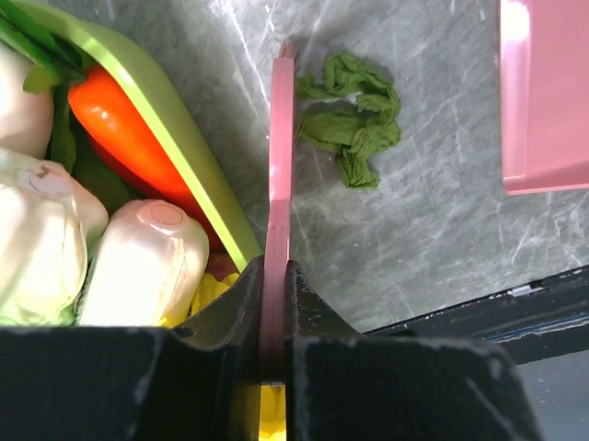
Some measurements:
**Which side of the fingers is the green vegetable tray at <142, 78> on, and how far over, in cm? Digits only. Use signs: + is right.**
-7.6

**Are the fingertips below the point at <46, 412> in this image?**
no

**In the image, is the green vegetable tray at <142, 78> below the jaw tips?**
no

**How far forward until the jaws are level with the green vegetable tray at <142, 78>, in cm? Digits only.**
9.8

